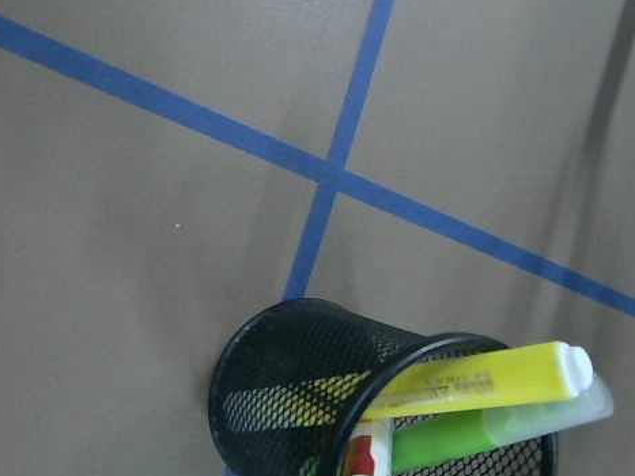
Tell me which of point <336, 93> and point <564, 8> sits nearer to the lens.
point <336, 93>
